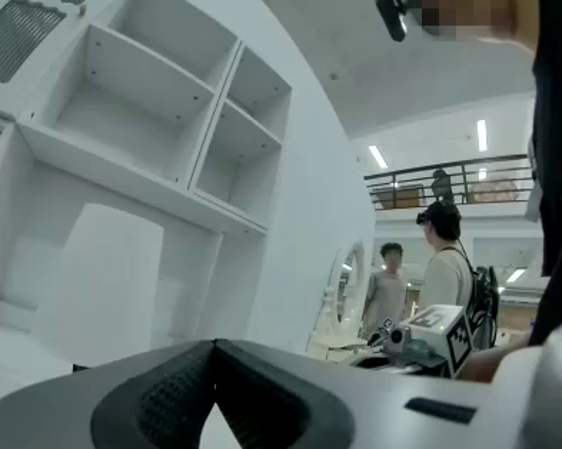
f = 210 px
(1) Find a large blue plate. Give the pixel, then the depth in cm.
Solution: I can't tell, because I don't see any large blue plate.
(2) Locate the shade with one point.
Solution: (97, 282)
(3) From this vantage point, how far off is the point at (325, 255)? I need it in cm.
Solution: It's roughly 141.5 centimetres from the lens.
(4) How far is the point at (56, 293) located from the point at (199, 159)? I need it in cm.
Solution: Just about 44.6 centimetres.
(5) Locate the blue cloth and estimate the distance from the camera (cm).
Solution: I can't spot any blue cloth.
